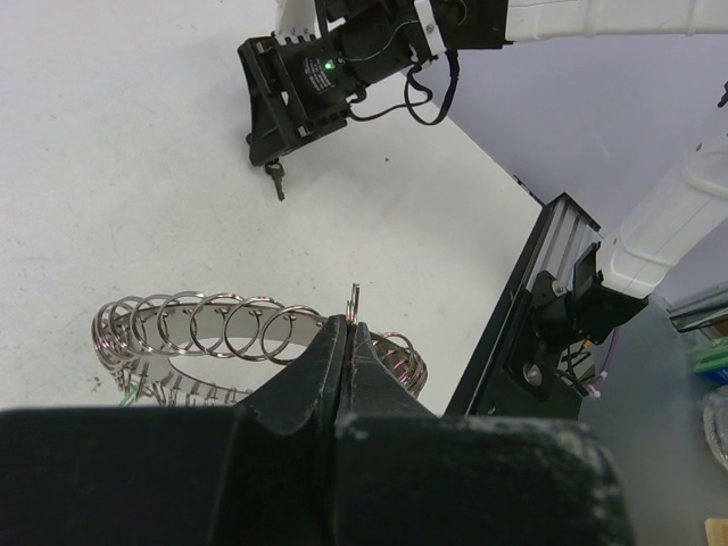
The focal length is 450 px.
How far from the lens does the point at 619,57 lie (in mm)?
625

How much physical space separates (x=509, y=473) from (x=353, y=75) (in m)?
0.399

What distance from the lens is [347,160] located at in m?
0.584

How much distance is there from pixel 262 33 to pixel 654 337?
77.3 cm

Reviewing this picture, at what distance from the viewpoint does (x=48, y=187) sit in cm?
39.1

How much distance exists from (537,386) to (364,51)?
428mm

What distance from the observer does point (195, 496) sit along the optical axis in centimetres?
3.0

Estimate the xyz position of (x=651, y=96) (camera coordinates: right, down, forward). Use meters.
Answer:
(0.416, -0.261, 0.635)

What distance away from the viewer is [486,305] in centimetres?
58.6

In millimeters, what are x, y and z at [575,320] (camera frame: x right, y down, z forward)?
(257, 51, 535)

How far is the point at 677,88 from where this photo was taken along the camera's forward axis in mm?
614

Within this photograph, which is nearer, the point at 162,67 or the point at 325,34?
the point at 325,34

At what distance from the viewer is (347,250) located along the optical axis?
1.695 ft

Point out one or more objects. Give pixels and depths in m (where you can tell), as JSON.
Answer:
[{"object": "keyring", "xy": [216, 328]}, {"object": "rail", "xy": [535, 273], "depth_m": 0.667}]

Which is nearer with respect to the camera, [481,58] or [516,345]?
[516,345]

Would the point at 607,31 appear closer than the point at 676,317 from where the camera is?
Yes

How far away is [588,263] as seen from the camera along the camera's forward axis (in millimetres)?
520

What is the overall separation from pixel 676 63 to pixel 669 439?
52.4cm
